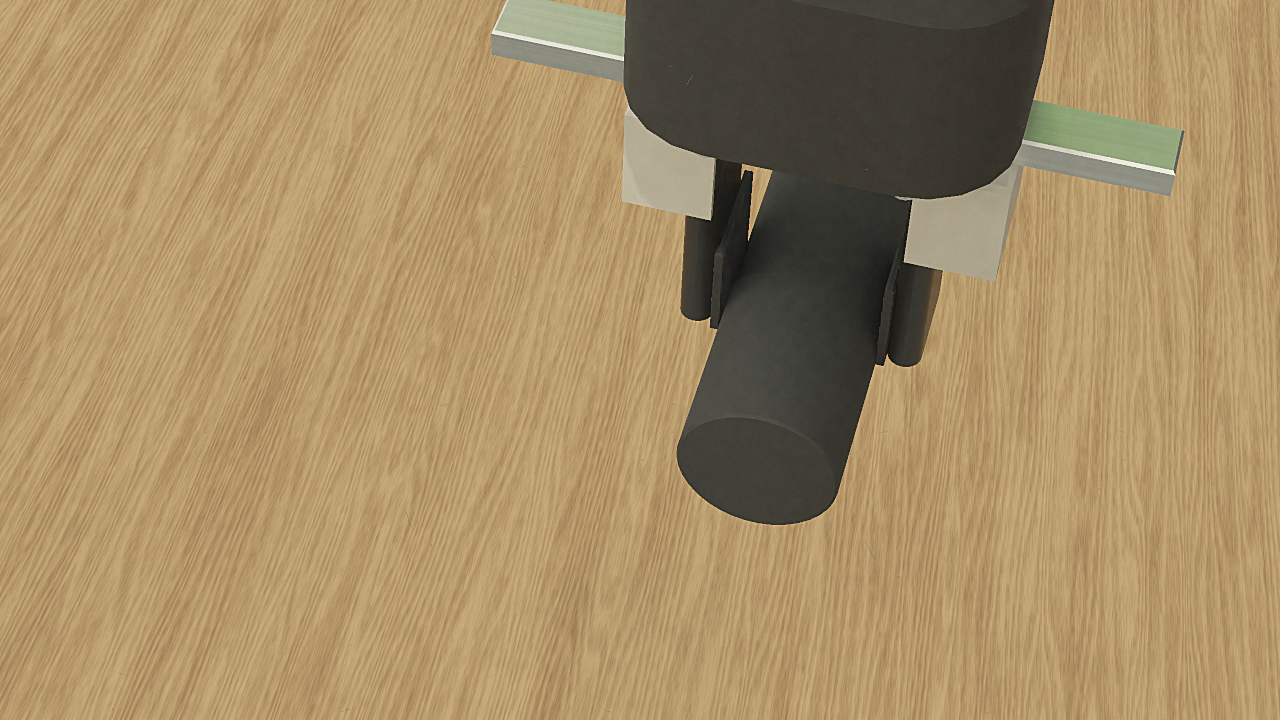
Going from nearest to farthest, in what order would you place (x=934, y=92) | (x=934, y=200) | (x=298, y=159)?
1. (x=934, y=92)
2. (x=934, y=200)
3. (x=298, y=159)

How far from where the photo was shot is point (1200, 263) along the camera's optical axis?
241.2cm

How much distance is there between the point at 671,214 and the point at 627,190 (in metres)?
2.004

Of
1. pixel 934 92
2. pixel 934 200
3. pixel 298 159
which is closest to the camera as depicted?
pixel 934 92

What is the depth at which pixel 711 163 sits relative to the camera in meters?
0.489

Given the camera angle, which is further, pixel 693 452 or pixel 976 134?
pixel 693 452

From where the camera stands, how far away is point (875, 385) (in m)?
2.292

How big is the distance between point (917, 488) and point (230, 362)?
58.9 cm

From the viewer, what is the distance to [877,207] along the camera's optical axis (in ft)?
1.727

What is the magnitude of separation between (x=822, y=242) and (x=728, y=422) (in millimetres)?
45

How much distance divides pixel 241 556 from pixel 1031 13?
1762mm

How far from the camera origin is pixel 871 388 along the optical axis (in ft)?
7.508

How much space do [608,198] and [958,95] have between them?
2.087 meters

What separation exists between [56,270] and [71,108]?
0.272m

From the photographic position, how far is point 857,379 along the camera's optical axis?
0.506 m

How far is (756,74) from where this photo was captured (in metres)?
0.448

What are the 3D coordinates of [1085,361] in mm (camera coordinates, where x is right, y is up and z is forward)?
(365, -1, 2307)

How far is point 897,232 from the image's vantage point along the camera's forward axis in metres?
0.529

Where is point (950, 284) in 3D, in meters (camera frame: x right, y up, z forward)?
(0.265, 0.064, 2.401)

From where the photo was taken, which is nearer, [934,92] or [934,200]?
[934,92]

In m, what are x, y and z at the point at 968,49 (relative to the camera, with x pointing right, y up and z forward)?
(0.051, 0.048, 0.435)

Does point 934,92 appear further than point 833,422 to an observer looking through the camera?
No

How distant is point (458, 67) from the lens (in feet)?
8.917
